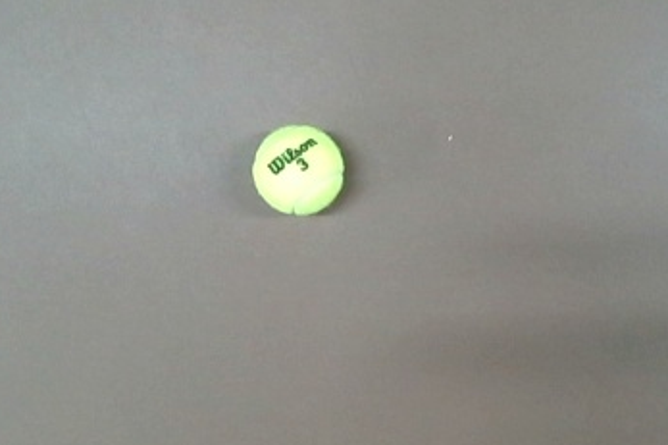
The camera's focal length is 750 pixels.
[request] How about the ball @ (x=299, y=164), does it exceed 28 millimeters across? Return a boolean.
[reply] true
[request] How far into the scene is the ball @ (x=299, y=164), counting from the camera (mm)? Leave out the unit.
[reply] 548
